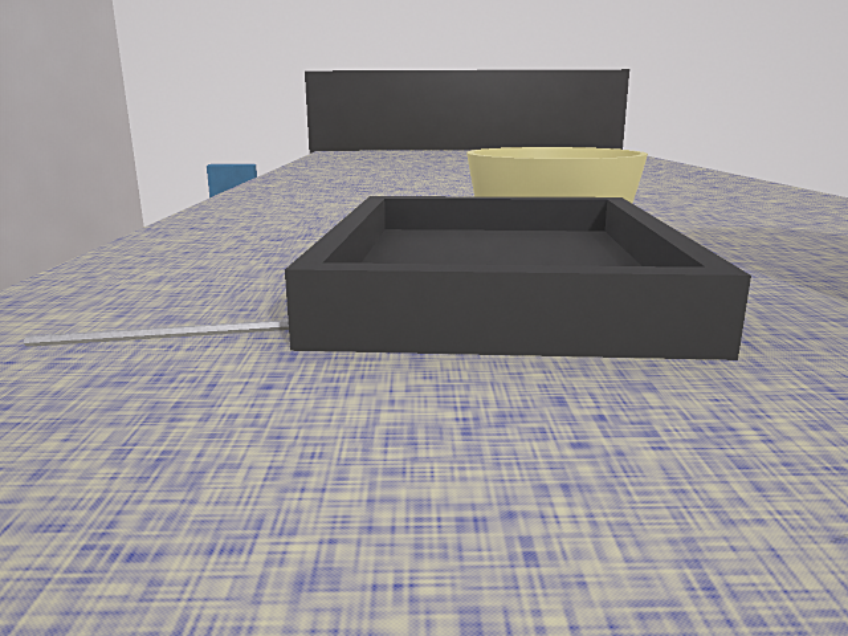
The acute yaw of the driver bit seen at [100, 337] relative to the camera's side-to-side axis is 11°.
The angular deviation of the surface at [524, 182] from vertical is 12°.
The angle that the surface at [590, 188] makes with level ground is 78°.
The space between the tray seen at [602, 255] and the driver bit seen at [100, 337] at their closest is 0.5 cm.
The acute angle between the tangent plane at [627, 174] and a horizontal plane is 78°.
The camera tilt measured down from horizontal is 18°.
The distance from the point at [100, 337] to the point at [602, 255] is 19.1 cm.
